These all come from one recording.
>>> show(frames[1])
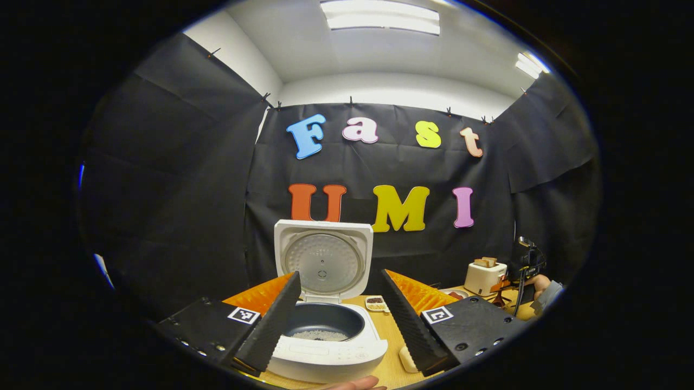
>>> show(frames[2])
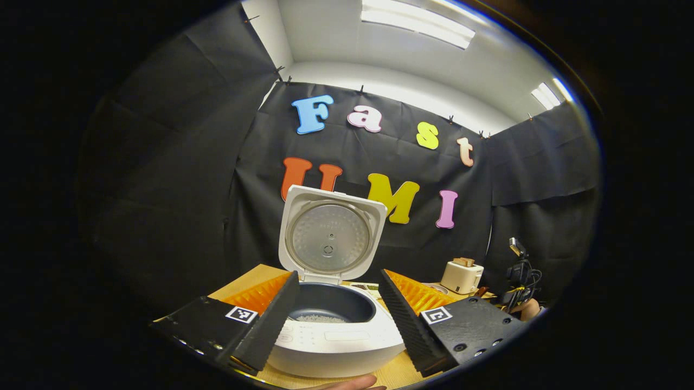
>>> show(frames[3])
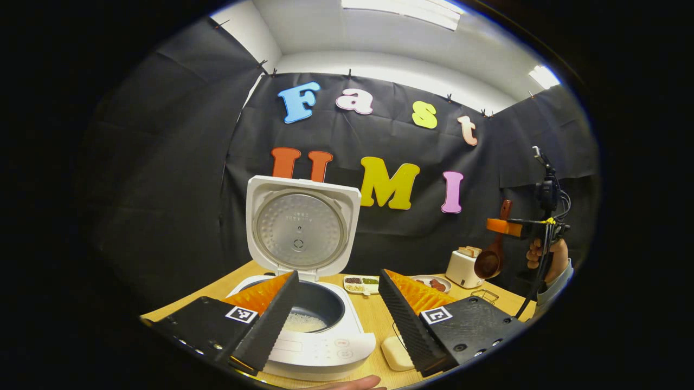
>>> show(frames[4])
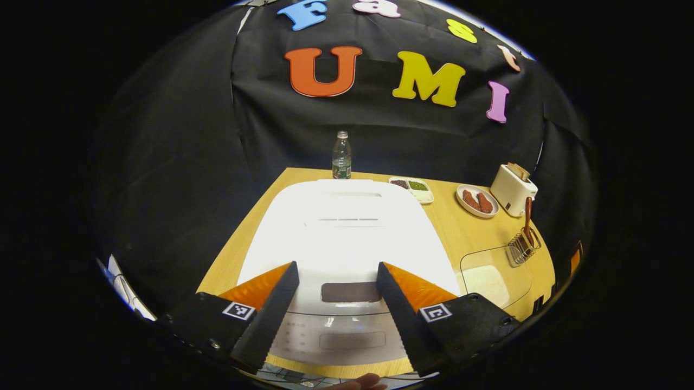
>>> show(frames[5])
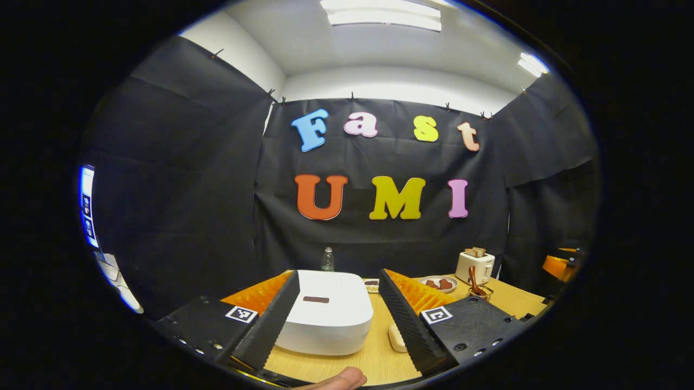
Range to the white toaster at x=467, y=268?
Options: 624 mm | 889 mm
624 mm
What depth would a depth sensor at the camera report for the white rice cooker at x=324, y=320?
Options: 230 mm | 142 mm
230 mm
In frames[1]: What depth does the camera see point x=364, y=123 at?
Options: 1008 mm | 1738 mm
1008 mm
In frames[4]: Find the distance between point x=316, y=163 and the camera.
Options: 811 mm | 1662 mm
811 mm
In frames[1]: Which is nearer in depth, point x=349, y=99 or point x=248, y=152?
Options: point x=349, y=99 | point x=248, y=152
point x=248, y=152
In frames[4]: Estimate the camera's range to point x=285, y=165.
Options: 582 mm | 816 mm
816 mm
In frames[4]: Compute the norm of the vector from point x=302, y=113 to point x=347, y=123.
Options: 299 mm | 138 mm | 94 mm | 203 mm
203 mm
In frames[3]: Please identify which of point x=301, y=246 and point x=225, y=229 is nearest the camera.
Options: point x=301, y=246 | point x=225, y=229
point x=301, y=246
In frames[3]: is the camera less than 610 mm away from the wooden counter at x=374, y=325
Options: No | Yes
Yes
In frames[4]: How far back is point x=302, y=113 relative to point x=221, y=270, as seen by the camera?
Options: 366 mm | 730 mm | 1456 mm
366 mm
